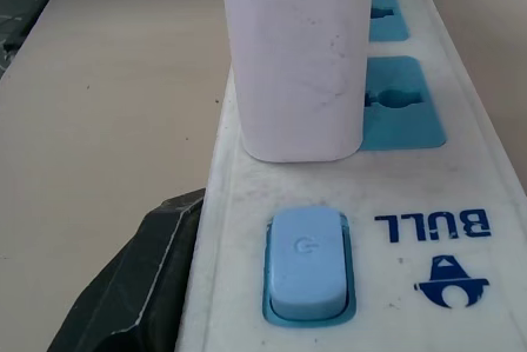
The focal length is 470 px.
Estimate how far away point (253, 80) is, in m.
0.074
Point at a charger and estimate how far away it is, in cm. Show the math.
Position in the image: (297, 18)
Edges: (227, 19), (369, 19)
Size in pixels = 369 − 227 = 142 px
Actual size ≈ 2.1 cm
Distance from the camera = focal length × actual size / size in pixels = 470 × 2.1 / 142 = 7.0 cm
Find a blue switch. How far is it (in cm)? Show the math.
Position in the image: (308, 263)
Edges: (307, 207), (307, 320)
Size in pixels = 320 − 207 = 113 px
Actual size ≈ 1.7 cm
Distance from the camera = focal length × actual size / size in pixels = 470 × 1.7 / 113 = 7.1 cm
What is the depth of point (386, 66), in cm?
10.4
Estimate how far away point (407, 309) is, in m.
0.064
